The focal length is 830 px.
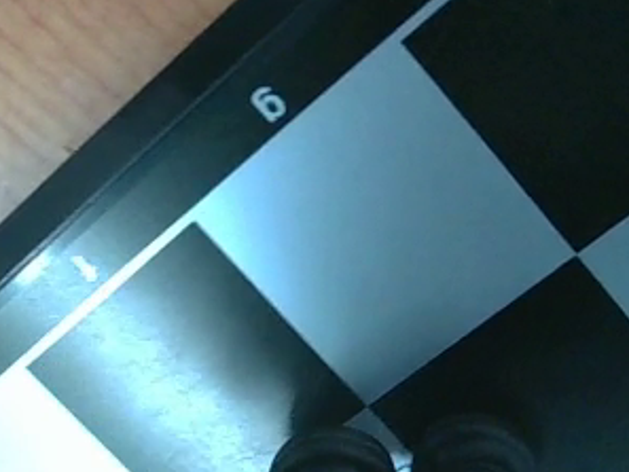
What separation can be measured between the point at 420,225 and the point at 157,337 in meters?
0.04

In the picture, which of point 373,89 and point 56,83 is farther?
point 56,83

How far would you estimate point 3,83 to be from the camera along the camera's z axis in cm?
11.4

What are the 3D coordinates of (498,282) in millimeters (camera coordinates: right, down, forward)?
(21, 5, 97)

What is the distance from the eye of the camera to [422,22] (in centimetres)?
8.9

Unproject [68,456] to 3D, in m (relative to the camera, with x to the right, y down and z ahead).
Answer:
(-0.033, 0.029, 0.111)

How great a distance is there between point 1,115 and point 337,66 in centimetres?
5.2

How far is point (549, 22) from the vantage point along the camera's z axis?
8.7cm

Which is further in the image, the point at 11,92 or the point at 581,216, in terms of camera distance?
the point at 11,92

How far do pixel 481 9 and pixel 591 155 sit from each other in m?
0.02

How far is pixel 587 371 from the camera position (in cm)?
9.9

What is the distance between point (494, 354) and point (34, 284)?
0.06 m

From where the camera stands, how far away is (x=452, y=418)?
0.335 ft

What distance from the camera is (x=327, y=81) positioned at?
0.09 meters

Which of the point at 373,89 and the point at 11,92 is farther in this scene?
the point at 11,92

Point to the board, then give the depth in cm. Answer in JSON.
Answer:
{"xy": [289, 216], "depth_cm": 9.7}

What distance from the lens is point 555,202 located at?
93 mm

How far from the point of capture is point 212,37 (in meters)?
0.09
